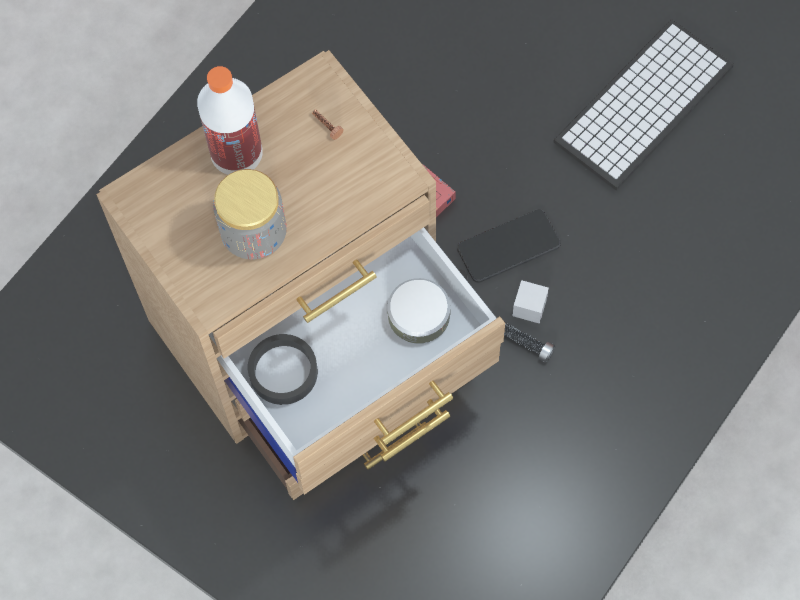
[INFO] the block at x=530, y=301 camera depth: 2.54 m
[INFO] point x=627, y=322 depth: 2.57 m
[INFO] point x=122, y=169 range from camera: 2.69 m
[INFO] the bolt at x=334, y=130 depth (from camera): 2.19 m
[INFO] distance from the block at x=530, y=301 to point x=627, y=322: 0.16 m
[INFO] the can at x=418, y=310 range from camera: 2.25 m
